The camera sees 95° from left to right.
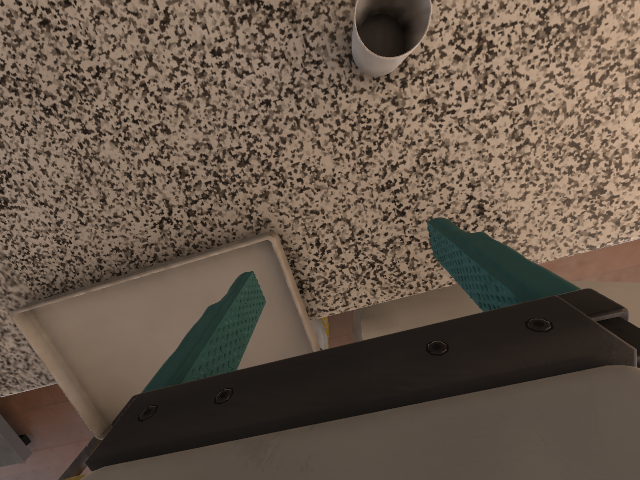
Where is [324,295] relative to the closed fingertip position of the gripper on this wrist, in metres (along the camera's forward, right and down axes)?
(0.273, -0.007, 0.072)

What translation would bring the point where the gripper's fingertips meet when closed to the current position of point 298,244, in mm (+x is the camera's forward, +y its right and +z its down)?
(249, -45, -8)

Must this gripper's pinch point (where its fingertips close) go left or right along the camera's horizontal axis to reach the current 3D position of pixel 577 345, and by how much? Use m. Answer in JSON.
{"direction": "right", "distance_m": 0.033}

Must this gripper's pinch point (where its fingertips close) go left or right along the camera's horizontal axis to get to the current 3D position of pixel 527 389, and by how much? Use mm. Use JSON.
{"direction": "right", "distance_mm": 20}

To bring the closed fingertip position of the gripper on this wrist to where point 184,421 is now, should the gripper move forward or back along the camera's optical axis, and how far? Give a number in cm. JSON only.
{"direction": "back", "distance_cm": 11.8}

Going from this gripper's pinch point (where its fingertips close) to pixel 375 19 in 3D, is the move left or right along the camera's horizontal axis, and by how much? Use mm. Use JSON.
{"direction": "right", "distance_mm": 50}

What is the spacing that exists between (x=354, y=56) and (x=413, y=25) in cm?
6.7

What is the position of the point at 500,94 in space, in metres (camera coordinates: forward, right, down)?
(0.361, 0.221, -0.179)

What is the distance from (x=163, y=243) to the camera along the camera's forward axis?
444 mm

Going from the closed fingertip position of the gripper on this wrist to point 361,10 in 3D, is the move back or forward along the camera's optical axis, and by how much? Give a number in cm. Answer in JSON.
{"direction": "forward", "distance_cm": 11.6}

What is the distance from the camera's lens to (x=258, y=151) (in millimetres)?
396

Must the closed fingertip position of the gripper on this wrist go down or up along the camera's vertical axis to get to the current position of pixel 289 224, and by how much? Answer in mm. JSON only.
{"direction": "up", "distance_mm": 37}

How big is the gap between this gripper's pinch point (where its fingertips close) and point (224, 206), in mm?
288

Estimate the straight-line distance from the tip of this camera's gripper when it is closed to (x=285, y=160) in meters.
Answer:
0.253

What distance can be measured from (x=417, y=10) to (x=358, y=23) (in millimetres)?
66

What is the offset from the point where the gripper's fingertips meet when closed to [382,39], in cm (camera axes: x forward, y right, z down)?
(15.7, 5.9, -24.8)

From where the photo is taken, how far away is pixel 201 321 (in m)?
0.139

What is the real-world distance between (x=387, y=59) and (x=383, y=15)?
103 mm

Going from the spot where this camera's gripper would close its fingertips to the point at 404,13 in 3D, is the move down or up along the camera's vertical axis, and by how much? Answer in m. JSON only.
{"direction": "up", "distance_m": 0.257}

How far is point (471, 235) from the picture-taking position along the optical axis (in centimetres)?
13.4
